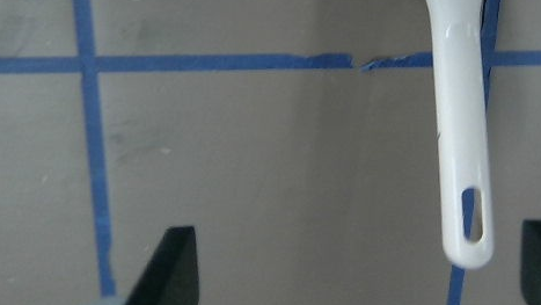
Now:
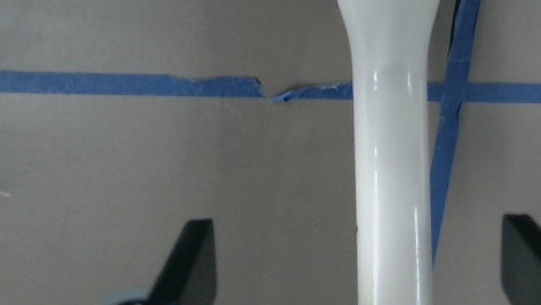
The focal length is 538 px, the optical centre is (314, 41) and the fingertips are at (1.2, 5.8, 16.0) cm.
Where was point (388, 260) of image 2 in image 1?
[461, 155]
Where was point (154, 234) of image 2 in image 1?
[272, 178]
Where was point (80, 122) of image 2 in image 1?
[225, 91]
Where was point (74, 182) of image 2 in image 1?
[217, 139]
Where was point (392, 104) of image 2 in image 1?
[461, 50]
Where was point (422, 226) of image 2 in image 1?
[481, 135]
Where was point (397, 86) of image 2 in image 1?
[463, 36]
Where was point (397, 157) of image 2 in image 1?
[465, 87]
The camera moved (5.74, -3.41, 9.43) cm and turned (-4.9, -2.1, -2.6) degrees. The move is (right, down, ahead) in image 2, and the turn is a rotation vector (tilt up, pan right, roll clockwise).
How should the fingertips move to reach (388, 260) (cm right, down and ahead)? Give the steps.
In image 1: (461, 155)
Lens distortion: small
Corrected for the turn = (461, 155) rotated by (4.9, 2.1, 2.6) degrees = (476, 116)
Disparity in y = 116 - 260 = -144 px
Pixels from centre = 116 - 41 = 75 px
Depth = (focal length · move down - pixels from centre · move ahead) / disparity = (538 · (-3.41) - 75 · 9.43) / (-144) = (-1834.58 - 707.25) / (-144) = -2541.83 / (-144) = 17.7 cm
Right of the camera = (x - centre x) · depth / focal length = (388 - 314) · 17.7 / 538 = 2.4 cm
Down from the camera = (y - centre y) · depth / focal length = (260 - 41) · 17.7 / 538 = 7.2 cm
From the fingertips = (right, down, depth) - fingertips = (2.4, 7.2, 17.7) - (1.2, 5.8, 16.0) = (1.2, 1.4, 1.7) cm
Would the fingertips close on that exact spot? maybe
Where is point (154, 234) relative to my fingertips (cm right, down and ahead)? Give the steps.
In image 1: (272, 178)
Lens distortion: small
Corrected for the turn = (272, 178) rotated by (4.9, 2.1, 2.6) degrees = (287, 128)
Disparity in x = 287 - 154 = 133 px
Pixels from centre = 287 - 314 = -27 px
Depth = (focal length · move right - pixels from centre · move ahead) / disparity = (538 · 5.74 - (-27) · 9.43) / 133 = (3088.12 - (-254.61)) / 133 = 3342.73 / 133 = 25.1 cm
Right of the camera = (x - centre x) · depth / focal length = (154 - 314) · 25.1 / 538 = -7.5 cm
Down from the camera = (y - centre y) · depth / focal length = (234 - 41) · 25.1 / 538 = 9.0 cm
From the fingertips = (right, down, depth) - fingertips = (-7.5, 9.0, 25.1) - (1.2, 5.8, 16.0) = (-8.7, 3.2, 9.1) cm
Would the fingertips close on that exact spot? no
